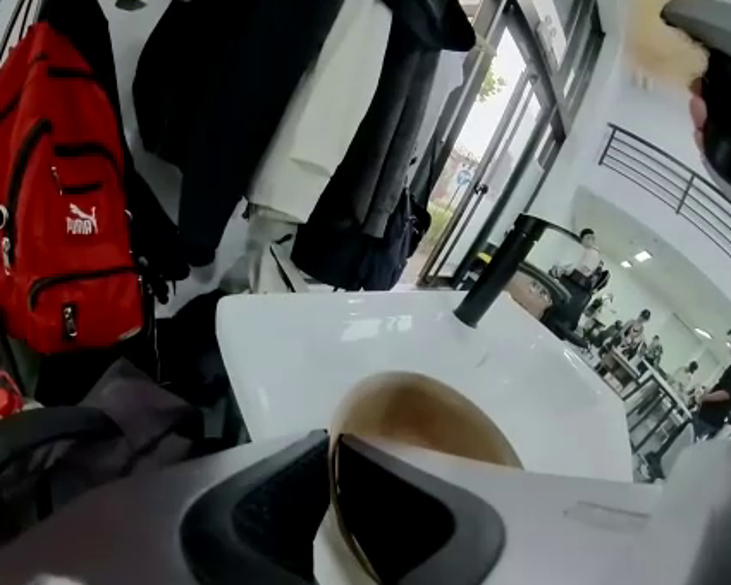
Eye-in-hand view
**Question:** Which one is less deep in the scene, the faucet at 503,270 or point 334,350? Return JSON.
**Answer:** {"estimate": "point 334,350"}

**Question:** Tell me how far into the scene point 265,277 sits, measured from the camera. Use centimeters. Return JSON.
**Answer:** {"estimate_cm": 79.9}

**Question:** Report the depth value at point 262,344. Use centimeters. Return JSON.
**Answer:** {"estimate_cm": 17.9}

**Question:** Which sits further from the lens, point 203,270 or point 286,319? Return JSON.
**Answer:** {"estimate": "point 203,270"}

